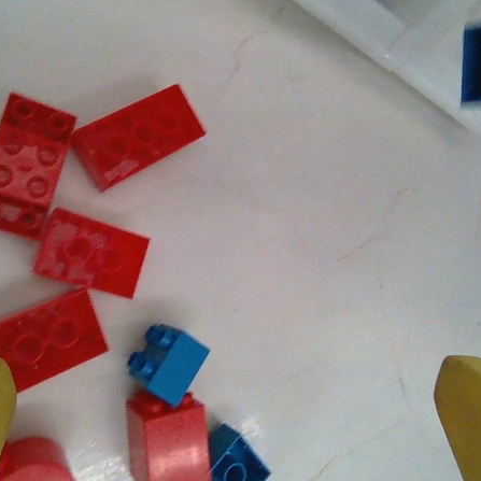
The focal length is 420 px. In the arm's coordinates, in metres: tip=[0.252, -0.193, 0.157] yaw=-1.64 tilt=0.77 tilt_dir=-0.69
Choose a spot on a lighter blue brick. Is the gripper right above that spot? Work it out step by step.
Lighter blue brick: at (168, 361)
Spot straight below the gripper: (98, 331)
Gap right in the image ≈ 0.031 m
Gap up in the image ≈ -0.015 m
Image right, in the arm's axes = (cos(yaw), sin(yaw)) = (cos(-1.64), sin(-1.64)) = (-0.069, -0.998)
Image up, in the arm's axes = (-sin(yaw), cos(yaw)) = (0.998, -0.069)
Move = gap right * image right + gap up * image up = 0.031 * (-0.069, -0.998) + (-0.015) * (0.998, -0.069) = (-0.017, -0.030) m
Target = tip + move = (0.252, -0.193) + (-0.017, -0.030) = (0.235, -0.223) m
Length of the move = sqrt((-0.017)^2 + (-0.030)^2) = 0.034 m
Lined up (within 0.02 m)? 0.034 >= 0.02, so no
